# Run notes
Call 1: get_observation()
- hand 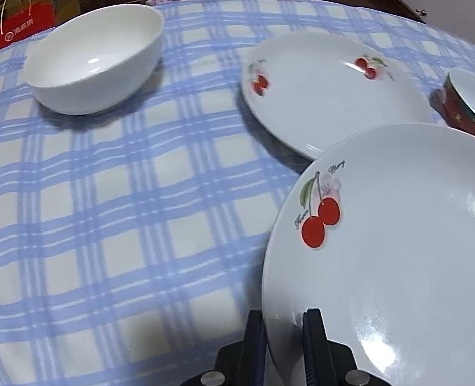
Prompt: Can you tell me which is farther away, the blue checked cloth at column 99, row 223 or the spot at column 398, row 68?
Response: the spot at column 398, row 68

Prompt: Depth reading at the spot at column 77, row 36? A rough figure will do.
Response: 26 centimetres

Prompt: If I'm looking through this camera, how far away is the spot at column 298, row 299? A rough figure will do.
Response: 12 centimetres

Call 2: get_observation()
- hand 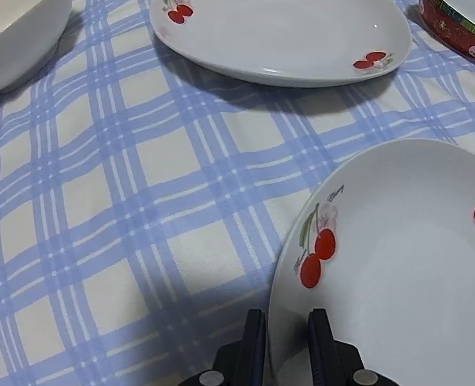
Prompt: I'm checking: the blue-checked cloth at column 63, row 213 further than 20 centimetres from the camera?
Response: no

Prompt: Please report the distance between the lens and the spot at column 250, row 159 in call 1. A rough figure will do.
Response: 24 centimetres

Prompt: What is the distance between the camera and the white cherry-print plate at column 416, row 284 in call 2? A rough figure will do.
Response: 13 centimetres

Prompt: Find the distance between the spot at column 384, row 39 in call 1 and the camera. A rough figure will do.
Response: 37 centimetres

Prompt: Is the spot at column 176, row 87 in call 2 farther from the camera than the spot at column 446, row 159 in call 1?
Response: yes

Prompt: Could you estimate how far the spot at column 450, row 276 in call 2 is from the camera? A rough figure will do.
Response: 13 centimetres

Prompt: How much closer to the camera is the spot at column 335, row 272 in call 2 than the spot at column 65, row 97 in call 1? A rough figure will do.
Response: 8 centimetres

